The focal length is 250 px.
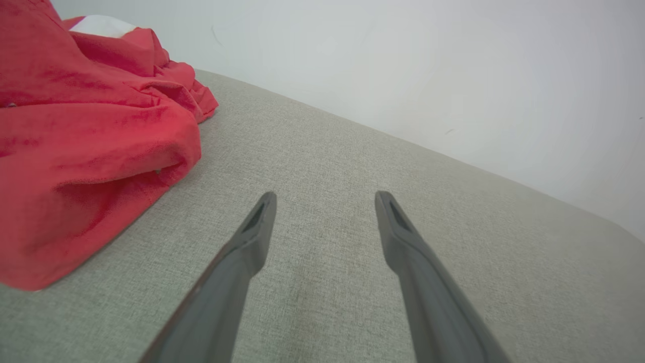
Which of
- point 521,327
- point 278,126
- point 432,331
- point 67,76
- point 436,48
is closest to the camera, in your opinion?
point 432,331

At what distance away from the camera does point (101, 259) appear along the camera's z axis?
154 millimetres

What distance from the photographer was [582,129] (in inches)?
22.10

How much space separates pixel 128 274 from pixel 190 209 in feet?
0.20

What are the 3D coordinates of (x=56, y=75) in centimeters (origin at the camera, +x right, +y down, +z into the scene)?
(-16.8, -7.4, 14.3)

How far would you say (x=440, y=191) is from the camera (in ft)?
1.07

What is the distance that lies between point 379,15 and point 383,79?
0.416 feet

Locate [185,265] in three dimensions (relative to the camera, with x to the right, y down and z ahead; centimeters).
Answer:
(-9.5, 5.1, 16.8)

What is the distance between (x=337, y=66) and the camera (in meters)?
0.56

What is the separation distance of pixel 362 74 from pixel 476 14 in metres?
0.25

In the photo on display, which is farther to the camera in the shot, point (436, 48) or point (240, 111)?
point (436, 48)

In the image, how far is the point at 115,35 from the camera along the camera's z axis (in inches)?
9.13

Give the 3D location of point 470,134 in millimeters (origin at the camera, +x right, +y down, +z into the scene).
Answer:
(366, -145, 606)

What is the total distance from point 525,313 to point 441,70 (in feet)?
1.64

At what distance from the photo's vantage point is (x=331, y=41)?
53.1cm

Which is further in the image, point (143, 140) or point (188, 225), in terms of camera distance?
point (188, 225)

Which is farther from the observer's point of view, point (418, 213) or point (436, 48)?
point (436, 48)

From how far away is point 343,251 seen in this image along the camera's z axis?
0.21 metres

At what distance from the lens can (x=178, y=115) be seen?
6.77 inches

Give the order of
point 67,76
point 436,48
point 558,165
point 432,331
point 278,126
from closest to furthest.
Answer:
point 432,331, point 67,76, point 278,126, point 436,48, point 558,165

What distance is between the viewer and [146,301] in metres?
0.15

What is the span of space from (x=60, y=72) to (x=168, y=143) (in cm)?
7.8

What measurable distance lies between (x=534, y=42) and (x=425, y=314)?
0.67 metres
